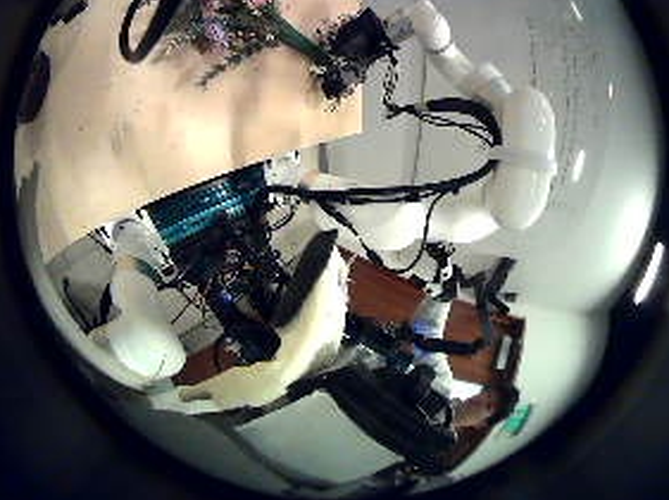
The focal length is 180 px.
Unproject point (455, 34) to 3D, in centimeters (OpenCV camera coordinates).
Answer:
(65.2, -98.4, 32.2)

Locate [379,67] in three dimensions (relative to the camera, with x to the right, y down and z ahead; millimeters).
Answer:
(281, -1044, 670)

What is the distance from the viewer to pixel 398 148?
98.5 centimetres

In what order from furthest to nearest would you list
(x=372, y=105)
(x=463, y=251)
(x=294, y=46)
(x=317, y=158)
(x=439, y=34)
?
(x=317, y=158) → (x=463, y=251) → (x=372, y=105) → (x=294, y=46) → (x=439, y=34)

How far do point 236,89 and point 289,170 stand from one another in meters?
0.268

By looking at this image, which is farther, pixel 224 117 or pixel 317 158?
pixel 317 158

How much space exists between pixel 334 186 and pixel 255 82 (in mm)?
308

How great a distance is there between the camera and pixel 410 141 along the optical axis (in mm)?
904

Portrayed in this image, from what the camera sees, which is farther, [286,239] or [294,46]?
[286,239]

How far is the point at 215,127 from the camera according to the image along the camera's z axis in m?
0.268

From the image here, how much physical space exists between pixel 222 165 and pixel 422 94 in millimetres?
1050

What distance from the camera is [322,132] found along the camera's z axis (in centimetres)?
48.8

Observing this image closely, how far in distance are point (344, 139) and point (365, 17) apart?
1.087 meters

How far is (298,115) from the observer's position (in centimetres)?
39.2

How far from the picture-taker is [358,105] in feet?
1.791

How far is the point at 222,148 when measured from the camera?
1.009 feet

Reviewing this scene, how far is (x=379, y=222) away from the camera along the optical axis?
261mm

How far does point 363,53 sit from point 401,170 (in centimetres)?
91.3

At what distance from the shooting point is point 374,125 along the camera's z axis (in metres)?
0.966

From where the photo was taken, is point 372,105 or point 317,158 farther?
point 317,158

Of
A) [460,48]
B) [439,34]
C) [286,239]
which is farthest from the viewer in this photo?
[286,239]

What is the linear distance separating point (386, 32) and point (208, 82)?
41.5cm

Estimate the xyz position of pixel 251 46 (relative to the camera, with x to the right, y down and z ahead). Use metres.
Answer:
(-0.185, -0.378, 0.179)
